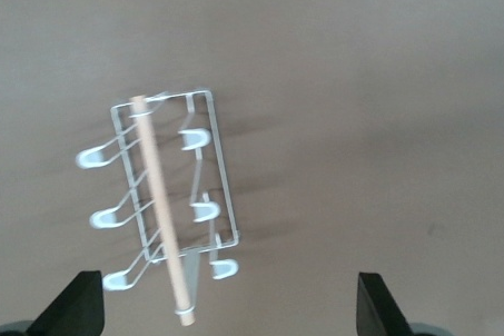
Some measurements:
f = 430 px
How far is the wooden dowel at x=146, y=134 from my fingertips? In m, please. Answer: 0.284 m.
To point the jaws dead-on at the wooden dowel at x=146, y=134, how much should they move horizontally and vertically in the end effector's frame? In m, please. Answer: 0.099 m to the left / 0.041 m up.
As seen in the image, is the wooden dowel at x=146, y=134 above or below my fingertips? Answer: Above.
